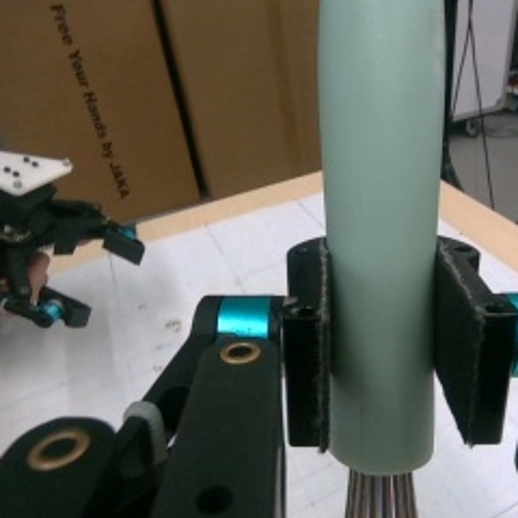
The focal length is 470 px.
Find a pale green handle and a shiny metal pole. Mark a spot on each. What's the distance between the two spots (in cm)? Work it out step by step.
Pale green handle: pixel (383, 35), depth: about 8.0 cm
Shiny metal pole: pixel (378, 495), depth: about 9.9 cm
Offset across the image: about 8.8 cm
Depth offset = 9.9 - 8.0 = 1.9 cm
Total distance = sqrt(offset across the image^2 + depth offset^2) = sqrt(8.8^2 + 1.9^2) = 9.0 cm
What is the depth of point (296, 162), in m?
2.260
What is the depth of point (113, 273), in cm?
55.1
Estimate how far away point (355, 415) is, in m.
0.097
